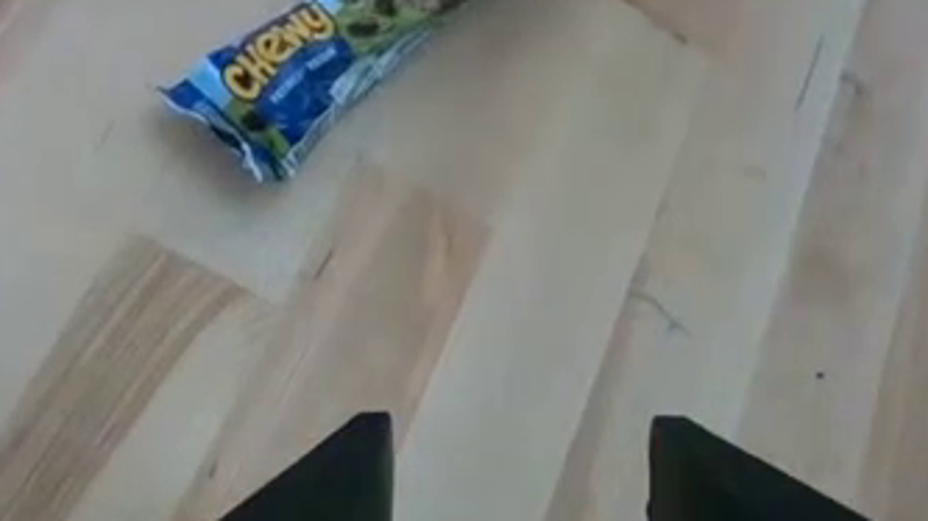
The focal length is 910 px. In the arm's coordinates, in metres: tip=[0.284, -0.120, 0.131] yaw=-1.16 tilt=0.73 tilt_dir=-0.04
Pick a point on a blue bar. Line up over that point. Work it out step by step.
Blue bar: at (352, 26)
Going straight down, the gripper lands at: (293, 513)
Error right in the image ≈ 0.006 m
Error up in the image ≈ 0.126 m
Image right, in the arm's axes = (cos(yaw), sin(yaw)) = (cos(-1.16), sin(-1.16)) = (0.399, -0.917)
Image up, in the arm's axes = (-sin(yaw), cos(yaw)) = (0.917, 0.399)
Move = error right × image right + error up × image up = 0.006 × (0.399, -0.917) + 0.126 × (0.917, 0.399) = (0.118, 0.045) m
New position = tip + move = (0.284, -0.120) + (0.118, 0.045) = (0.402, -0.075) m
Length of the move = √(0.118² + 0.045²) = 0.126 m
Lined up before the move (within 0.02 m)? 0.126 ≥ 0.02, so no
